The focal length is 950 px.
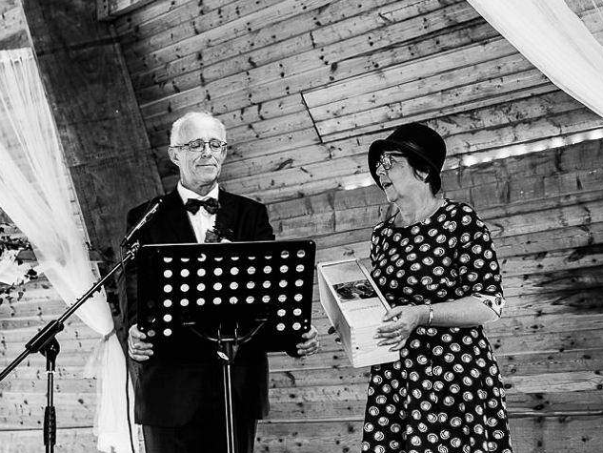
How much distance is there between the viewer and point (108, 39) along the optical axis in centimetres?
508

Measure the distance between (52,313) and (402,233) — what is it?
12.7 ft

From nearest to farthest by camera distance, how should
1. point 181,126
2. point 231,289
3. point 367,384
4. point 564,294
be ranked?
point 231,289 < point 181,126 < point 564,294 < point 367,384

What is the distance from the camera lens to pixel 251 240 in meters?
2.58

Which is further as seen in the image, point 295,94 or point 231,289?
point 295,94

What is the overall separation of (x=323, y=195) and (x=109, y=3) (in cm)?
161

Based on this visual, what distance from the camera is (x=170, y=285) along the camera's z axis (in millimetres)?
2303

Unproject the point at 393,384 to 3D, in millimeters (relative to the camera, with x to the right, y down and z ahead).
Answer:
(241, 415, 2534)

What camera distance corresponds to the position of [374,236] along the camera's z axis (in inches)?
107

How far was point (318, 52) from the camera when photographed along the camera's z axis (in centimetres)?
438

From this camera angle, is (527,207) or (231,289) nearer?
(231,289)

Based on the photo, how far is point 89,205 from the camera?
16.5ft

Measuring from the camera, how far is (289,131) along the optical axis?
460 centimetres

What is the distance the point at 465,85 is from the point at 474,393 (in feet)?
6.03

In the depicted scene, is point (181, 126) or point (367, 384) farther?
point (367, 384)

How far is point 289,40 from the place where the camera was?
4461 mm

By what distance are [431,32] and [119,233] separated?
6.60 feet

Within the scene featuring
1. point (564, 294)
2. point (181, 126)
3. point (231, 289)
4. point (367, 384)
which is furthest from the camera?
point (367, 384)

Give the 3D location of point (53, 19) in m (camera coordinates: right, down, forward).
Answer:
(-1.33, -1.11, 4.98)

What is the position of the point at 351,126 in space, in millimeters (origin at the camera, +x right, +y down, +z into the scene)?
(231, -460, 4364)

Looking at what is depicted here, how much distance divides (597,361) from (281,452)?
5.72ft

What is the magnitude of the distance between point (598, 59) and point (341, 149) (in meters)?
1.66

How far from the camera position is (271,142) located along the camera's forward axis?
468 cm
